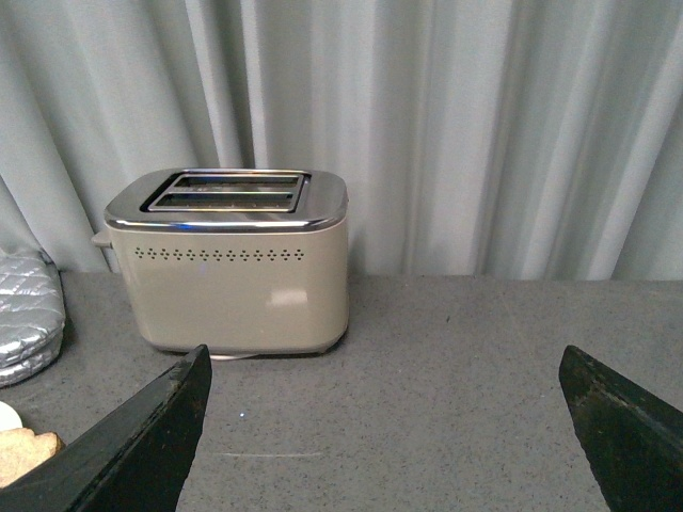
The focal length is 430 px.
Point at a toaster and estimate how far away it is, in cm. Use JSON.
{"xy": [229, 261], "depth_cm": 42.1}
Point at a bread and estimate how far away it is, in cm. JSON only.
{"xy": [20, 452], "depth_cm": 37.1}
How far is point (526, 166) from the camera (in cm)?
60.4
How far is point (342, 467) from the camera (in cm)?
38.1
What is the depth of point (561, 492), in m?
0.360
